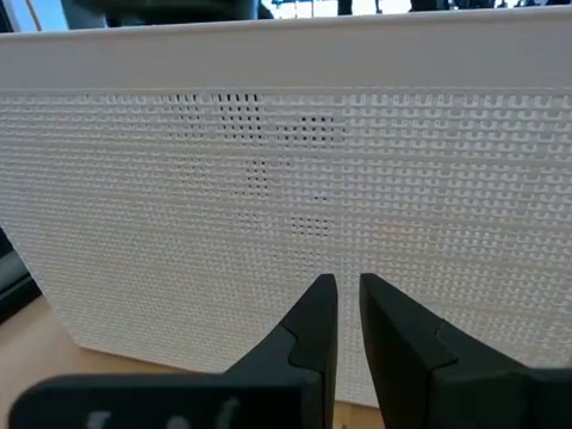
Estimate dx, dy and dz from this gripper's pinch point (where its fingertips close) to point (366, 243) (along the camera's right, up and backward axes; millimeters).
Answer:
(19, 7, -58)

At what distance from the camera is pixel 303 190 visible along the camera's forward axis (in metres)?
0.162

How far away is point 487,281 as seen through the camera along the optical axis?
160mm

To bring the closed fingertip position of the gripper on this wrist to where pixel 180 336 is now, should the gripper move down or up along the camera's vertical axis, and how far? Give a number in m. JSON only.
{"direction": "down", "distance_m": 0.057}

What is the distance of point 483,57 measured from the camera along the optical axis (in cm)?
11.7

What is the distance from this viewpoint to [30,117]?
183mm

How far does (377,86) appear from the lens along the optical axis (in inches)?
5.15

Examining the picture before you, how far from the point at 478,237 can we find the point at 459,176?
29mm

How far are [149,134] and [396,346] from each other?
138mm

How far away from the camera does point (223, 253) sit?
195mm

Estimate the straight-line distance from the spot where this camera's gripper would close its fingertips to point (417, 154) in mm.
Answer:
61

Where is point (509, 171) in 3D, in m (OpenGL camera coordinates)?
(0.080, 0.016, -0.133)

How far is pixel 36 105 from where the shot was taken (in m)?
0.178

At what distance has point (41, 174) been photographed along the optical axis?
202 millimetres

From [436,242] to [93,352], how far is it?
0.876 ft

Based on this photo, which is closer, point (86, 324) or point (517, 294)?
point (517, 294)

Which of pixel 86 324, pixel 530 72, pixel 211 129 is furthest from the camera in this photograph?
pixel 86 324

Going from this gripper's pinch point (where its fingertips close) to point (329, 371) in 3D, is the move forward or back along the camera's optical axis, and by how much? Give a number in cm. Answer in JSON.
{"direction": "back", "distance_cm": 4.0}

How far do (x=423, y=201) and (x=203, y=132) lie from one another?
0.093 m

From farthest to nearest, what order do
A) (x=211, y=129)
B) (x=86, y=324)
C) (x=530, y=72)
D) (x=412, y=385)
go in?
(x=86, y=324) > (x=211, y=129) > (x=530, y=72) > (x=412, y=385)

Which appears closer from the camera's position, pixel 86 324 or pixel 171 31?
pixel 171 31

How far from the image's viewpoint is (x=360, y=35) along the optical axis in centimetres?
12.4

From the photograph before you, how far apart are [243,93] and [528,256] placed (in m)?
0.129

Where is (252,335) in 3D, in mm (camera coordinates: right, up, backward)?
(-19, -70, -225)

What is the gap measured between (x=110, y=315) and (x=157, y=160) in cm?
13.3

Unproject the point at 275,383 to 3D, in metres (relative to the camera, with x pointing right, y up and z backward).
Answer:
(-0.001, -0.015, -0.035)

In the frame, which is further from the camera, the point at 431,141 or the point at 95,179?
the point at 95,179
